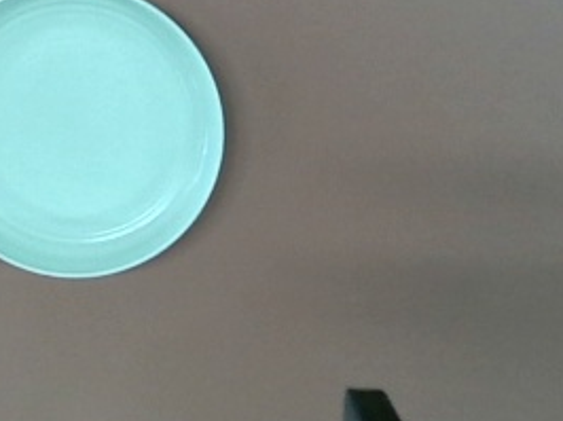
The spot at pixel (24, 138) — depth?
53.3 centimetres.
Tell me the distance from the viewpoint to the spot at pixel (149, 43).
51.7 centimetres.
camera to the spot at pixel (89, 394) distance pls
60.2 centimetres.
So is the spot at pixel (422, 345) further from the camera than 80 centimetres, would you say?
No.
Using depth, how far is the spot at pixel (92, 149) from the spot at pixel (288, 417)?
24.3 centimetres.
Q: distance between the spot at pixel (24, 138) and the spot at pixel (89, 394)?
19.7 centimetres.
